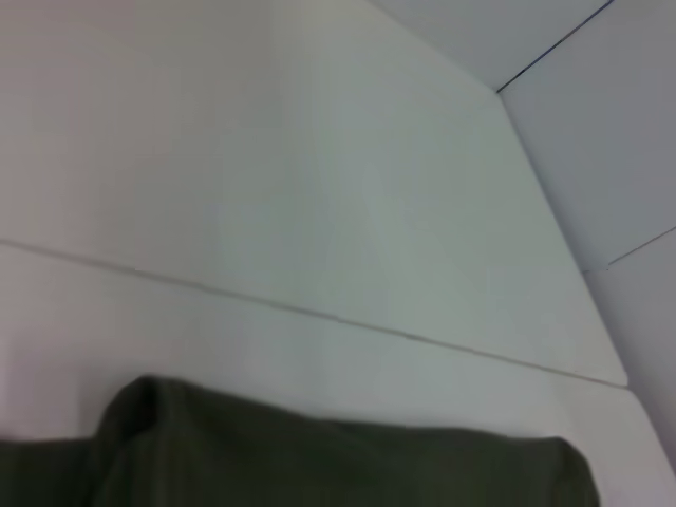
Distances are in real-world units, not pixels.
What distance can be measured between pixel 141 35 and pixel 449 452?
42.5cm

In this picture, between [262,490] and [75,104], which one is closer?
[262,490]

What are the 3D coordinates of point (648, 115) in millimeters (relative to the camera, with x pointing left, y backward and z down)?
(-476, -977, -213)

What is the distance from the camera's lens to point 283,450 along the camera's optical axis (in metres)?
0.391

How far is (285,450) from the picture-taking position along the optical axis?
1.285ft

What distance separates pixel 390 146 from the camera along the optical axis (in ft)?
2.508

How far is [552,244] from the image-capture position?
0.979 meters

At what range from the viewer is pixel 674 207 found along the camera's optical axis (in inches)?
36.49

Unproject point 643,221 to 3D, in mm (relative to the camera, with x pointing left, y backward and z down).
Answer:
(-458, -953, -52)

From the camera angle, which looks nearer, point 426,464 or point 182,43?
point 426,464

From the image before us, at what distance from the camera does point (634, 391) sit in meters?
0.912

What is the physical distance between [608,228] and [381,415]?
0.644m

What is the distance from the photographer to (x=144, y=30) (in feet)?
1.797

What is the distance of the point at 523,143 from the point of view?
1127 millimetres

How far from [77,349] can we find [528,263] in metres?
0.656

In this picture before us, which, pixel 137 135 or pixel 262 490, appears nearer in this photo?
pixel 262 490

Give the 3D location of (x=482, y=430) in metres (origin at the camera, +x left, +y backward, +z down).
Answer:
(-0.135, -0.581, 0.156)

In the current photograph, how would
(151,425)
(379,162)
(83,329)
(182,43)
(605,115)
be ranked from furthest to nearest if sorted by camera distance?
(605,115) → (379,162) → (182,43) → (83,329) → (151,425)

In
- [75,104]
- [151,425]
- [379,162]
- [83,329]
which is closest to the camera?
[151,425]

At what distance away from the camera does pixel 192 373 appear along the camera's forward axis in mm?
399

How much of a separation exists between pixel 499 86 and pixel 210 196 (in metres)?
0.818

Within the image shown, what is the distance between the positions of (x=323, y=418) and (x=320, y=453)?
0.144 ft

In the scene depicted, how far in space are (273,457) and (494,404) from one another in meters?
0.305
